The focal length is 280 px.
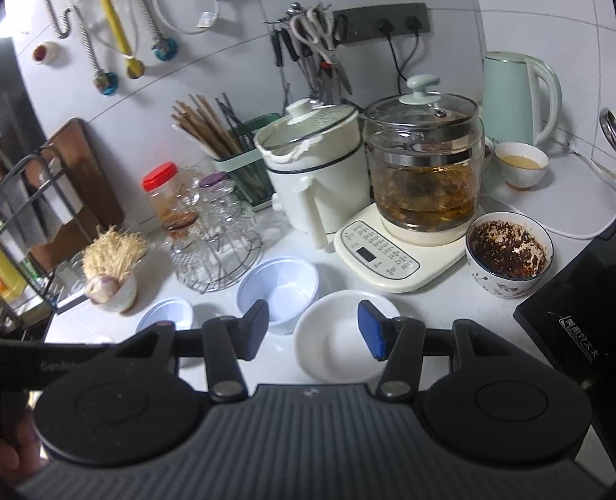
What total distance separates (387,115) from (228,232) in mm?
306

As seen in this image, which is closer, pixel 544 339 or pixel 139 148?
pixel 544 339

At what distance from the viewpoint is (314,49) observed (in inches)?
17.78

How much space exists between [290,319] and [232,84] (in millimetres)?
514

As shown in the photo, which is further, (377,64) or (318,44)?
(377,64)

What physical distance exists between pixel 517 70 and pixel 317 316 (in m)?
0.589

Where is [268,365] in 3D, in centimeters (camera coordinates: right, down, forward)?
(-5.5, 16.5, 33.2)

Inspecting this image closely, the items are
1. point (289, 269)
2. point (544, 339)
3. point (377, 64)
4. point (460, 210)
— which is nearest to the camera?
point (544, 339)

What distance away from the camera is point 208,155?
0.547 m

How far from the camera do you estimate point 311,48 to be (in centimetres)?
46.3

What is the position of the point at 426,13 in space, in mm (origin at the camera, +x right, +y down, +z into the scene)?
(303, -589, 535)

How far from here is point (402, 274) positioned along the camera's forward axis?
34.6 cm

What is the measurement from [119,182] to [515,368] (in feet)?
2.557

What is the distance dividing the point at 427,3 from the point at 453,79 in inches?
9.56

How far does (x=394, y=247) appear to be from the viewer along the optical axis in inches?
15.06

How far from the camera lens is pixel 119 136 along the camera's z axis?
1.751 feet

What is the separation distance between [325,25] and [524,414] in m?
0.590

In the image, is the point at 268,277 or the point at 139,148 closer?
the point at 268,277

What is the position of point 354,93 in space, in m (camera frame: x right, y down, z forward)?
(0.105, -0.351, 0.634)

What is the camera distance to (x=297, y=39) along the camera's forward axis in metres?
0.439

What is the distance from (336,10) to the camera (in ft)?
1.648

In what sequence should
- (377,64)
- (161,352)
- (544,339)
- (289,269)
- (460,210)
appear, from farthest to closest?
(377,64)
(289,269)
(460,210)
(544,339)
(161,352)

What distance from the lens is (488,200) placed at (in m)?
0.448
